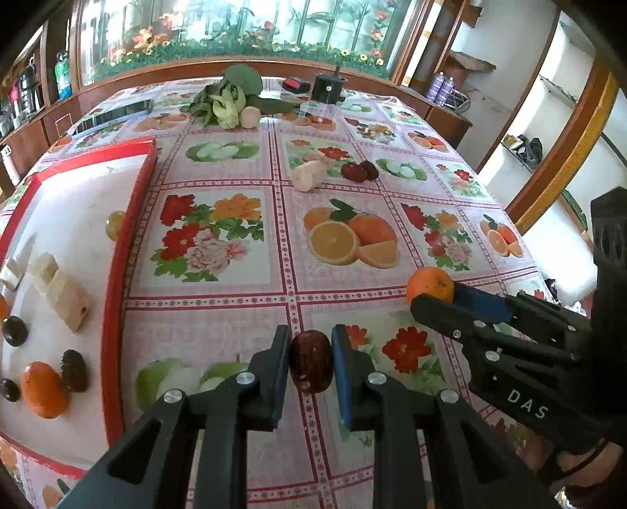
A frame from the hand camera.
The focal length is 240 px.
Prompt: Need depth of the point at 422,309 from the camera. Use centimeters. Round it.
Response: approximately 13 cm

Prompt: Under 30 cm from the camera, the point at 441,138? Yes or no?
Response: no

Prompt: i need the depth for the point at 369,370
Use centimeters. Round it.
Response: approximately 8 cm

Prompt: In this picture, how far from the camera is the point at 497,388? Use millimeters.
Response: approximately 61 mm

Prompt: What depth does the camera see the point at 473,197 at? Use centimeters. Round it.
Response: approximately 30 cm

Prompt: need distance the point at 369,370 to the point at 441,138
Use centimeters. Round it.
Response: approximately 53 cm

